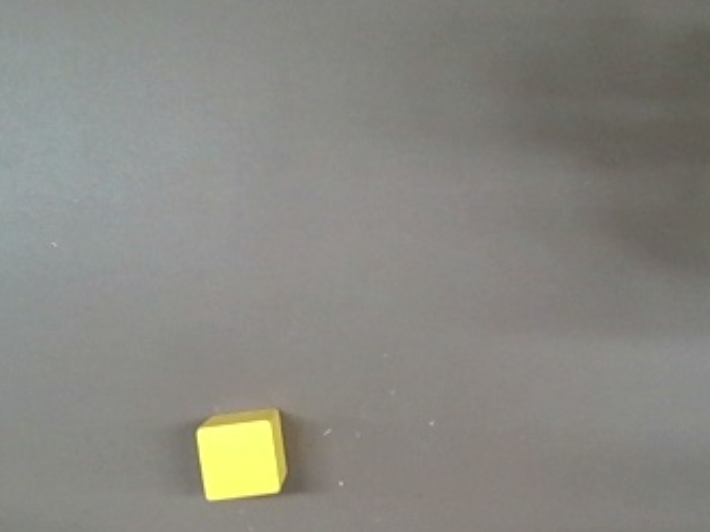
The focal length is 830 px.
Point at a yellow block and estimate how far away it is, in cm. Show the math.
Pixel: (243, 455)
Edge pixels: (199, 460), (284, 449)
Apparent span = sqrt((284 - 199)^2 + (460 - 449)^2) = 86 px
Physical span ≈ 5.5 cm
Distance from the camera = focal length * physical span / apparent span = 830 * 5.5 / 86 = 53.1 cm
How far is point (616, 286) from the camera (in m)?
0.571
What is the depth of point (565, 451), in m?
0.585
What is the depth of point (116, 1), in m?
0.560
